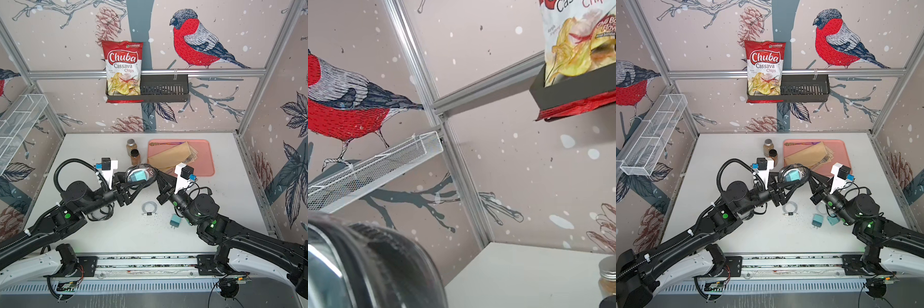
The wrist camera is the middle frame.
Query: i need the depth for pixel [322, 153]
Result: Around 71.9 cm.
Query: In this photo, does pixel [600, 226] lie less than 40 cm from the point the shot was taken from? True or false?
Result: False.
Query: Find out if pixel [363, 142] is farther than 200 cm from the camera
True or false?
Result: False.
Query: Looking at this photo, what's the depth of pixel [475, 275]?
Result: Around 80.5 cm.
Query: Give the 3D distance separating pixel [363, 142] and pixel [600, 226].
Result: Around 59.4 cm.
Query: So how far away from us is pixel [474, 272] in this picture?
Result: Around 82.4 cm.
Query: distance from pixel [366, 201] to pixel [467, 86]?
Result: Around 36.7 cm.
